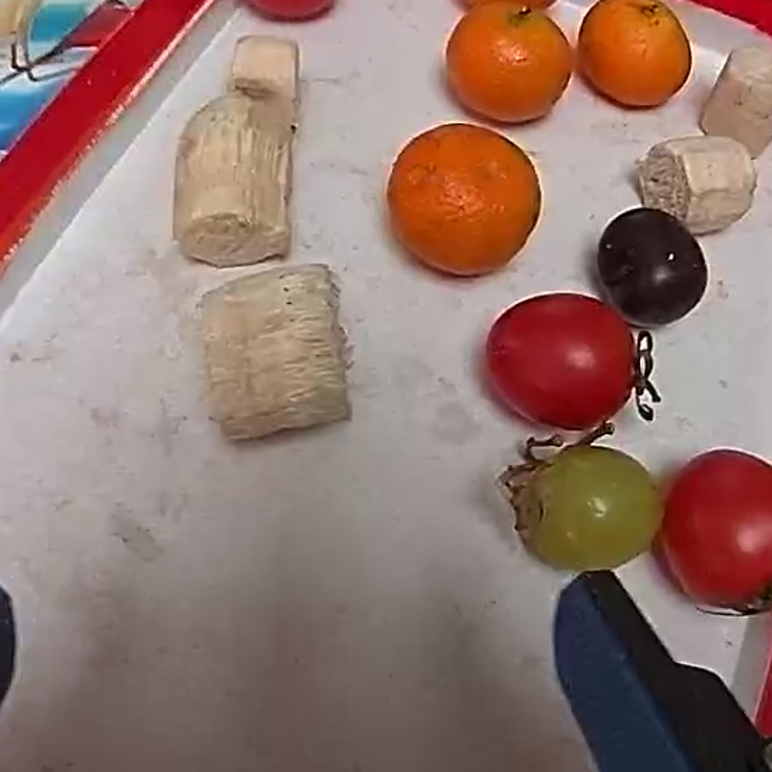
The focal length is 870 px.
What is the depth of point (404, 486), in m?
0.182
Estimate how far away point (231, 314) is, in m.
0.168
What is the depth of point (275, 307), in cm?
16.8
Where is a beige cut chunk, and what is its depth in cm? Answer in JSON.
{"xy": [273, 348], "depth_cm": 16.5}
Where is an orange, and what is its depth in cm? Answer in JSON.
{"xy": [461, 182], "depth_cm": 18.7}
